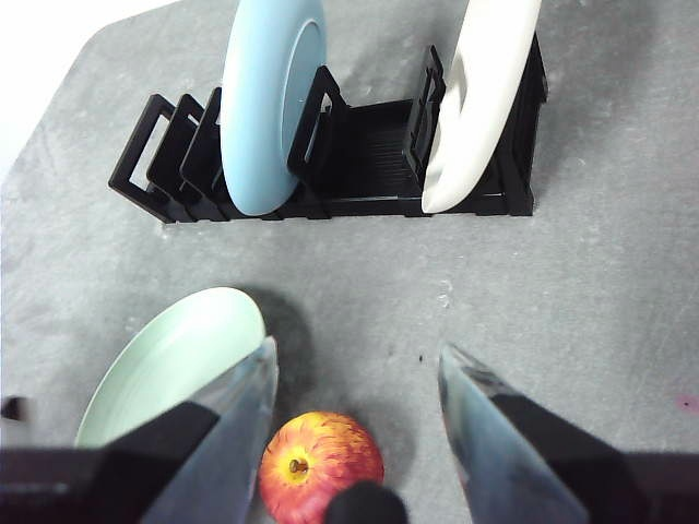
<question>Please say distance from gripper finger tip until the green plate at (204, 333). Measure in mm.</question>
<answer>~350 millimeters</answer>
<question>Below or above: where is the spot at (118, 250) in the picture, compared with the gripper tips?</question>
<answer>above</answer>
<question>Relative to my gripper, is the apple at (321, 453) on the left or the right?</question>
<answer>left</answer>
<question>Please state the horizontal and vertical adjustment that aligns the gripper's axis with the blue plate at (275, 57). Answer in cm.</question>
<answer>left: 5.2 centimeters and up: 7.9 centimeters</answer>
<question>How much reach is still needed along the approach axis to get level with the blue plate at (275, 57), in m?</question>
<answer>~0.228 meters</answer>
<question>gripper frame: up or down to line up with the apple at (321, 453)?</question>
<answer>down</answer>
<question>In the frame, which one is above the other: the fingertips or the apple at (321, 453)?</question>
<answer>the fingertips</answer>
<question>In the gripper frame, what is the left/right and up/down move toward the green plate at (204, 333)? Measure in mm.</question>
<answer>left: 140 millimeters and down: 154 millimeters</answer>
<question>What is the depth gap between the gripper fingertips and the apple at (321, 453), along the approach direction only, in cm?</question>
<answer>~11.2 centimeters</answer>
